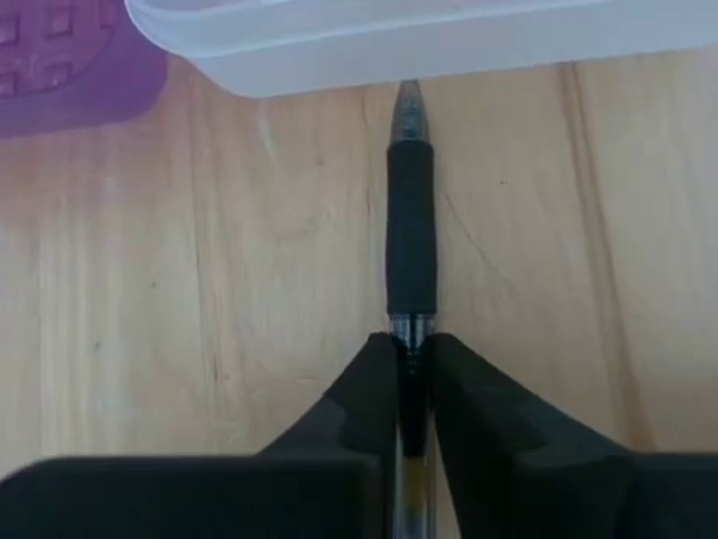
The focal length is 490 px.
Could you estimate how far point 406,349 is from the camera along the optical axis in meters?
0.097

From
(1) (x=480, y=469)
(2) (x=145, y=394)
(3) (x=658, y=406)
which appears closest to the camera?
(1) (x=480, y=469)

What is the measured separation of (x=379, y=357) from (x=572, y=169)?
5.5cm

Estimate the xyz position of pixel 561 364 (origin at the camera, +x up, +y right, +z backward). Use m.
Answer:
(-0.019, 0.041, -0.096)

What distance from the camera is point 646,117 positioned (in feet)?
0.316

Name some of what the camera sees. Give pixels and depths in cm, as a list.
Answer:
- black grip (410,232): 9.9 cm

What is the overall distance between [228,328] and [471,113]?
71 mm

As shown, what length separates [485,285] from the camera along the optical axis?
0.100 meters

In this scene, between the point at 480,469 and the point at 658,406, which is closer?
the point at 480,469

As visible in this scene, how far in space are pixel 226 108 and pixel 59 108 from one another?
0.139 ft

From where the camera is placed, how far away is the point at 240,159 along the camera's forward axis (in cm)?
11.3

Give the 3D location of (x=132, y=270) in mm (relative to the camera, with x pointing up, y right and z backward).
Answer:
(0, -53, -115)

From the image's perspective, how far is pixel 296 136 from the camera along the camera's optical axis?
11.1cm

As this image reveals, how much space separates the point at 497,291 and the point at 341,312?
3.3 centimetres

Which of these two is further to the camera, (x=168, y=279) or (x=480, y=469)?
(x=168, y=279)

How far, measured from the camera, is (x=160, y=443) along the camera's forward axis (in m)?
0.110

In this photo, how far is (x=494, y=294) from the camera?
0.325 ft

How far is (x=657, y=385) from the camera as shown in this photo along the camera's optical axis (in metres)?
0.092
